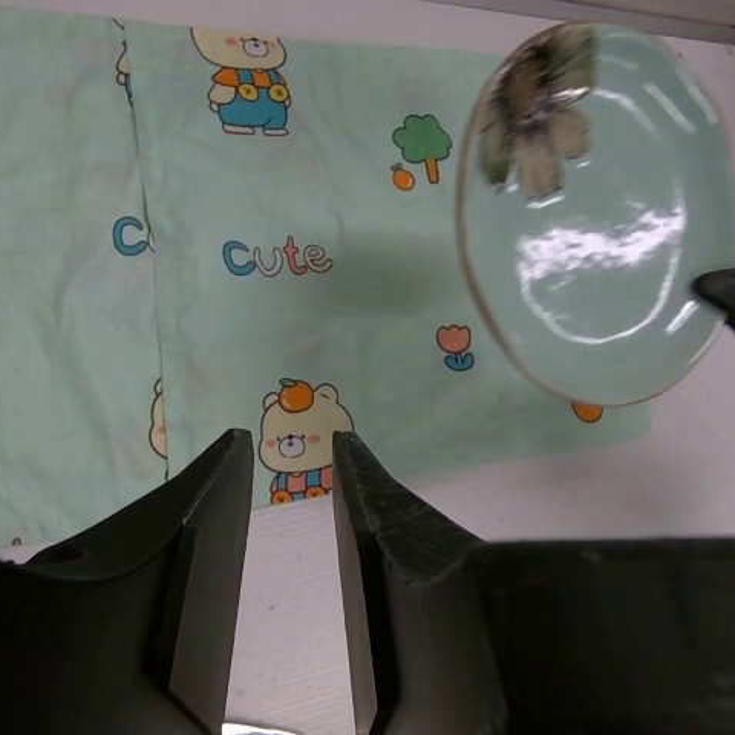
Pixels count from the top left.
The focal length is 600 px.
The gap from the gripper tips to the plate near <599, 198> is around 10.5 inches.
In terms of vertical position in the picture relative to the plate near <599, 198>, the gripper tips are further down.
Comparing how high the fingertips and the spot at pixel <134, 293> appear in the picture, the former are lower.
